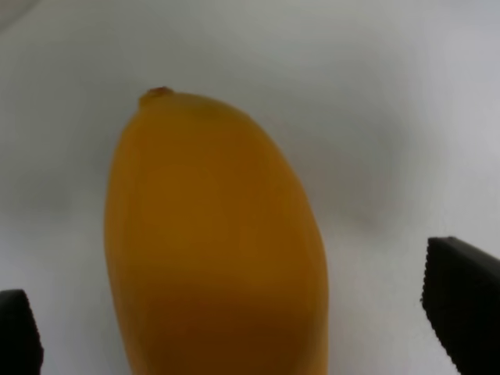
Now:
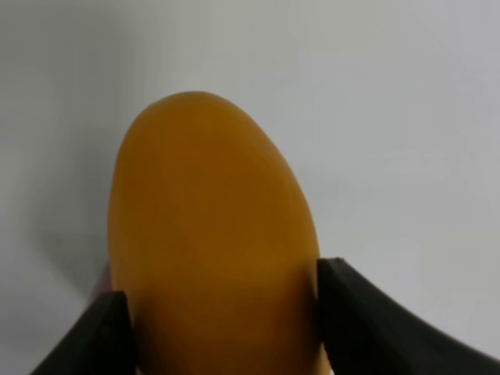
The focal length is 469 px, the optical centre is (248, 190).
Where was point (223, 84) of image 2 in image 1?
out of view
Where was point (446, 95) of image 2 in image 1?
out of view
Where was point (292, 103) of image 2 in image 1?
out of view
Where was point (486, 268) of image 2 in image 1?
out of view
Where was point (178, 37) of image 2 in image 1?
out of view
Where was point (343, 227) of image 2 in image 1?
out of view
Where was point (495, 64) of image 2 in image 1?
out of view
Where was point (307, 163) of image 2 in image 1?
out of view
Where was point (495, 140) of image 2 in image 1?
out of view
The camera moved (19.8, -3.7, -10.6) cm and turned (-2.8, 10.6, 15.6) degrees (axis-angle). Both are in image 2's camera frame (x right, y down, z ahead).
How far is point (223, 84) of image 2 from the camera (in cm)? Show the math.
Match in image 1: out of view, so can't triangulate
Depth ≈ 26.8 cm
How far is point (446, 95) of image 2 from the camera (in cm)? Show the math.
Match in image 1: out of view, so can't triangulate
Depth ≈ 28.4 cm
